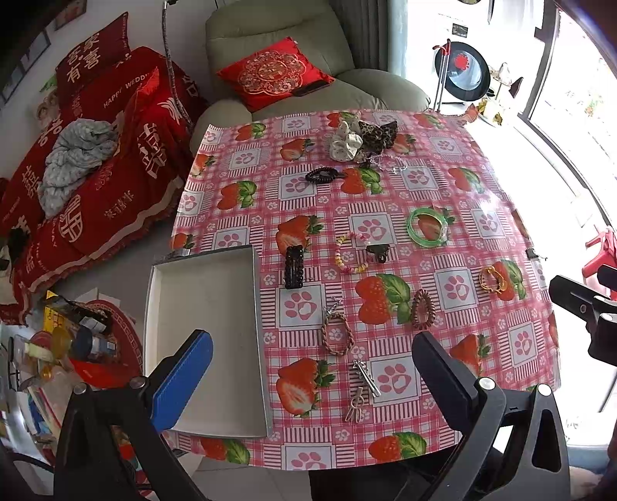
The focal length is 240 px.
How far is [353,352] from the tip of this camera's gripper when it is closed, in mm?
219

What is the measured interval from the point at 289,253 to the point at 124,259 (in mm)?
1307

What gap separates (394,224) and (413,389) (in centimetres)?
27.7

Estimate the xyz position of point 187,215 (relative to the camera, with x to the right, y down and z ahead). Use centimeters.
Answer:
(-27.4, -10.7, 46.9)

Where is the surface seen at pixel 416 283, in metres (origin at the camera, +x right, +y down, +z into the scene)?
(0.167, 0.032, 0.352)

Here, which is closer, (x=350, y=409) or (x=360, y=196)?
(x=350, y=409)

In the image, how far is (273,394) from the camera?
0.303 metres

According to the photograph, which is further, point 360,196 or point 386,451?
point 360,196

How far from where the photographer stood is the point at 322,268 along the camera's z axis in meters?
0.380

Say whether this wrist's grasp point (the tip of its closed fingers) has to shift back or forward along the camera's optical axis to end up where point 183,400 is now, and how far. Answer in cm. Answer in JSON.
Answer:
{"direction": "back", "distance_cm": 5.3}

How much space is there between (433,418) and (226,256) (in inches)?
16.44

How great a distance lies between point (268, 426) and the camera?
0.244 metres

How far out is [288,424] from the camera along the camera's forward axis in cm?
28.3

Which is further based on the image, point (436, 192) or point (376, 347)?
point (436, 192)

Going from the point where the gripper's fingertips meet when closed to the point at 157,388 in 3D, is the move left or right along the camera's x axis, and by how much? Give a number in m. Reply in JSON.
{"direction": "left", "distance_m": 0.055}

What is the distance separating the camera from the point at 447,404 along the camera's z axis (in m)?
0.070

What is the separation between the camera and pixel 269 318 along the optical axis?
0.354 meters

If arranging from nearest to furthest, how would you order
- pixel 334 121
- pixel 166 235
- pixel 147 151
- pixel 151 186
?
pixel 334 121 → pixel 147 151 → pixel 151 186 → pixel 166 235

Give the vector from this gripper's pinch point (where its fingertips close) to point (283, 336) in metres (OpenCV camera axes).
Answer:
(-0.041, 0.073, 0.210)

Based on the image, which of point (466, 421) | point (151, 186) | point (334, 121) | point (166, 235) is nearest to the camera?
point (466, 421)

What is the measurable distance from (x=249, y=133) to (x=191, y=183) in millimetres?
223

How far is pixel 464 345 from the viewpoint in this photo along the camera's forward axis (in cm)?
29.5

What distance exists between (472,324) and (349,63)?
1.417m

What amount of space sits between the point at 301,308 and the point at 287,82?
100.0cm

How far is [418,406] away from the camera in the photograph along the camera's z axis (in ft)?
0.890

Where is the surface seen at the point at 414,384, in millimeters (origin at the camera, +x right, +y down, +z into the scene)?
(148, 174, 287)

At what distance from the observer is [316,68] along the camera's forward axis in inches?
34.29
